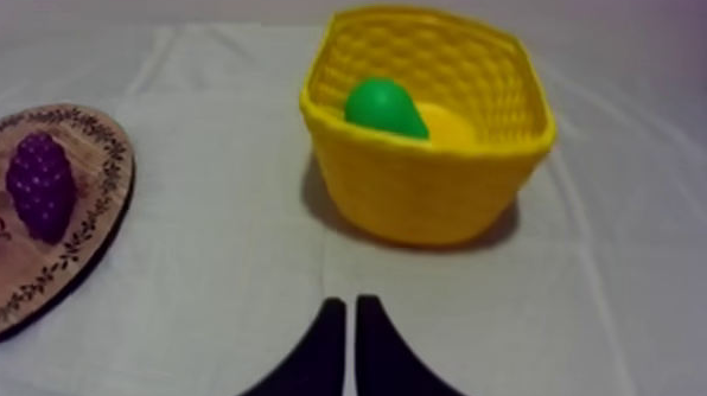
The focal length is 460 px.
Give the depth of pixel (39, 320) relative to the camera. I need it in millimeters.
Roughly 267mm.

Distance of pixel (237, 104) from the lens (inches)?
Somewhere near 18.3in.

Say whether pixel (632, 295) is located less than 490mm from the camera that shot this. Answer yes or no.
yes

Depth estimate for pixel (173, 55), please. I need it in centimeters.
About 54.1cm from the camera.

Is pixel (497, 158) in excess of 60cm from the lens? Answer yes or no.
no

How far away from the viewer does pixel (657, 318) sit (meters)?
Pixel (657, 318) sits about 0.312m away.

